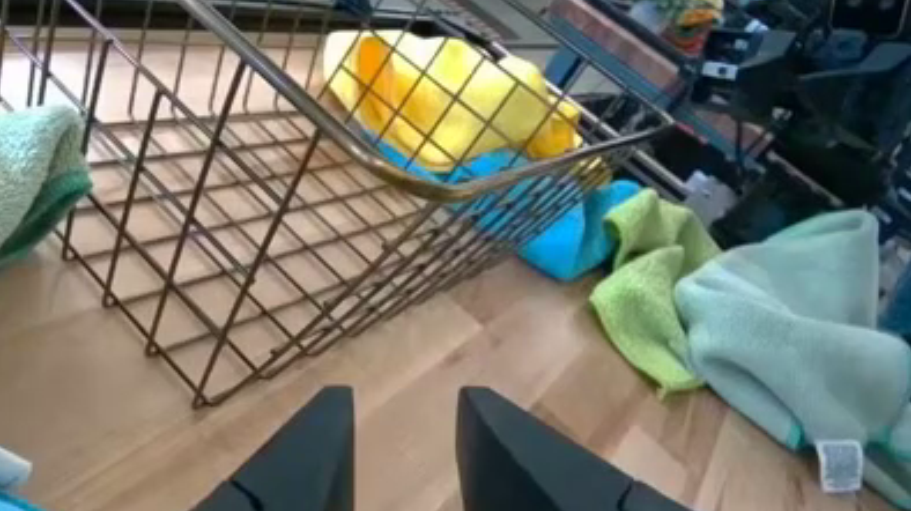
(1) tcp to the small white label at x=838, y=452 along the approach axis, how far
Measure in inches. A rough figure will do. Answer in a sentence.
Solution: Only counting the approach direction, the small white label at x=838, y=452 is forward of the fingertip plane by 11 inches.
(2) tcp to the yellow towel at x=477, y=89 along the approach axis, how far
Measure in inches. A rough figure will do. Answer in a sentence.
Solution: Only counting the approach direction, the yellow towel at x=477, y=89 is forward of the fingertip plane by 16 inches.
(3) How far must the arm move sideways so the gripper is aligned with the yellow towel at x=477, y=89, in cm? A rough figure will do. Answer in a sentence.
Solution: Compared with the fingertips, the yellow towel at x=477, y=89 sits off to the side by 7 centimetres to the right.
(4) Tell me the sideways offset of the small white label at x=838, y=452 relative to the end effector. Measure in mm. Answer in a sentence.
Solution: The side-to-side move that centers the gripper on the small white label at x=838, y=452 is 281 millimetres to the right.
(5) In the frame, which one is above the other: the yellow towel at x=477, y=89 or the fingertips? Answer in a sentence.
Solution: The yellow towel at x=477, y=89 appears above the fingertips in the frame.
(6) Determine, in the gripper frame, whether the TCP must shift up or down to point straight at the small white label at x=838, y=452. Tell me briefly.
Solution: Move down.
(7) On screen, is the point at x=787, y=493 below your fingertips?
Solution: Yes.
